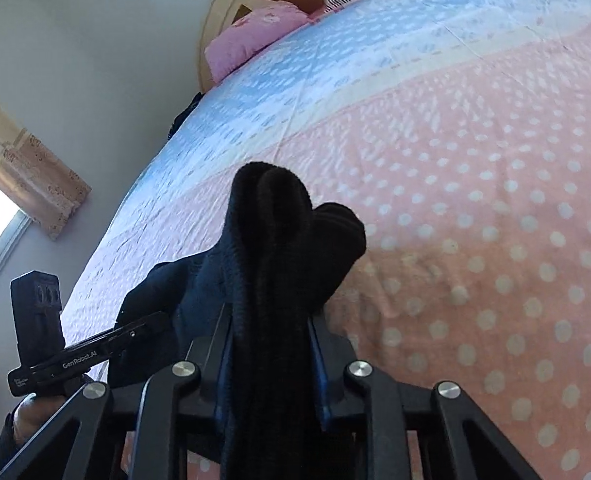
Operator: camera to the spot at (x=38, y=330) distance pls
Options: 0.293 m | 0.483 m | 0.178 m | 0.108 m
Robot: 0.178 m
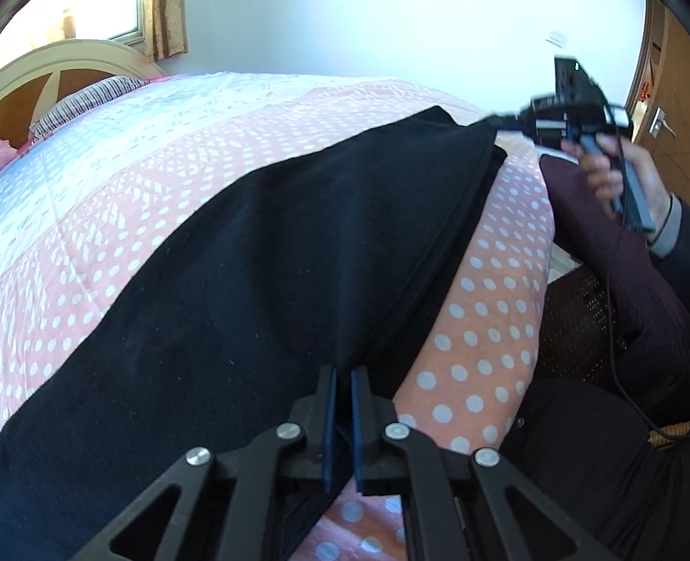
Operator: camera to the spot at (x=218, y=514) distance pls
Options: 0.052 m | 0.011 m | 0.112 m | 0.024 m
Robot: 0.052 m
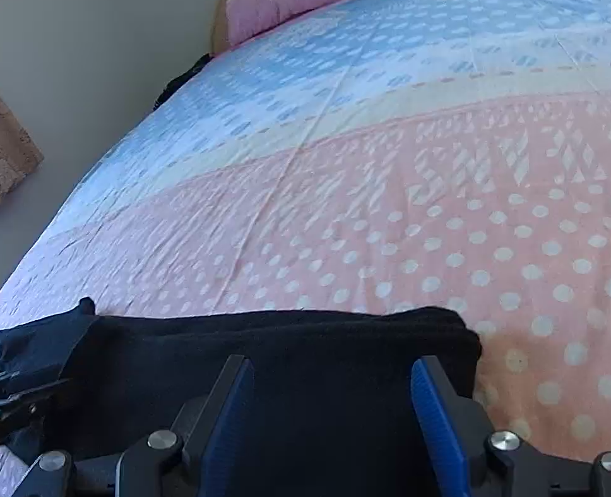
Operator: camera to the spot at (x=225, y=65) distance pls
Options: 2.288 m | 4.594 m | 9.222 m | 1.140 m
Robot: 1.140 m
